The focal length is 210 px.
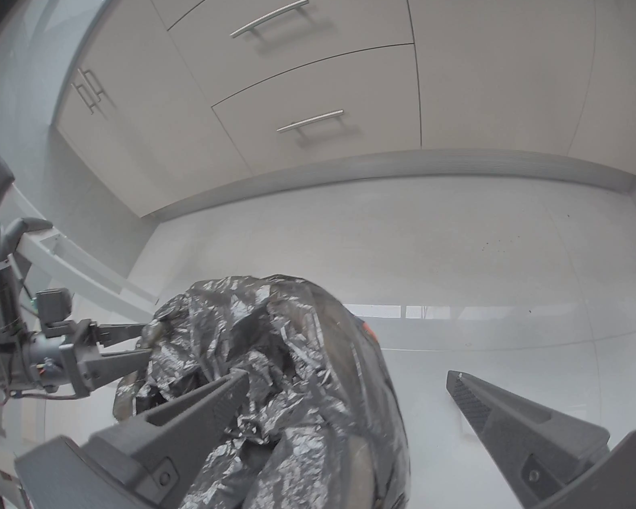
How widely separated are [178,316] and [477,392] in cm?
21.5

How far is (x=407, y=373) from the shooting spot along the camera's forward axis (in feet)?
0.910

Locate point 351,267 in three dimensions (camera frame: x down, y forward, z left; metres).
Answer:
(0.028, 0.428, -0.069)

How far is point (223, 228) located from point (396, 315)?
63.2 centimetres

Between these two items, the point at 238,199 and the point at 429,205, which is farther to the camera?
the point at 238,199

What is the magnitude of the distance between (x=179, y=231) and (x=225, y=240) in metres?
0.369

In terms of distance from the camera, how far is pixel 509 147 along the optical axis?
12.80 inches

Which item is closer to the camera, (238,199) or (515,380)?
(515,380)

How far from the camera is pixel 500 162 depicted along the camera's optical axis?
15.67 inches

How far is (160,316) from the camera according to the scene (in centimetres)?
16.5

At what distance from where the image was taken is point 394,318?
0.336 m

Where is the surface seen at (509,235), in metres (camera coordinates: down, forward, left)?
(-0.048, 0.334, -0.402)

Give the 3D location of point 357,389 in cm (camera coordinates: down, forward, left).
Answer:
(6.3, 8.5, -1.7)

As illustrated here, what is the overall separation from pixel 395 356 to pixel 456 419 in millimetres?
140

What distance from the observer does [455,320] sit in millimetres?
294

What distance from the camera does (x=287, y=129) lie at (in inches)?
17.34

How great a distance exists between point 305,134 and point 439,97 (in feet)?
0.977

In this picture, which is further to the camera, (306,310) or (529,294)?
(529,294)

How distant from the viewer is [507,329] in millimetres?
248

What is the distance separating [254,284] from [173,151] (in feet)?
2.174

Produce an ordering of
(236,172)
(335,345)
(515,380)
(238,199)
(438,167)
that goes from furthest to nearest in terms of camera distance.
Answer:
(238,199) → (236,172) → (438,167) → (515,380) → (335,345)

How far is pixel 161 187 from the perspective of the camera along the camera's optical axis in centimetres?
69.1

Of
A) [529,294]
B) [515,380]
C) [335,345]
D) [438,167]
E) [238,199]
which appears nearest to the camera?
[335,345]
